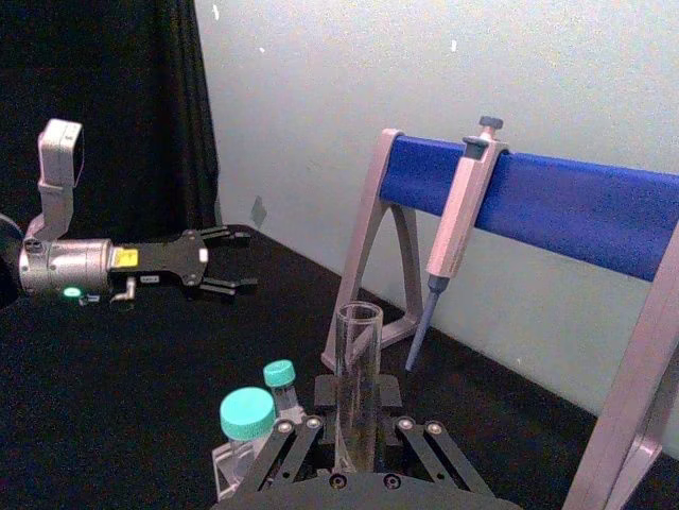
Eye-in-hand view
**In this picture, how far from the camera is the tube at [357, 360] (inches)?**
5.6

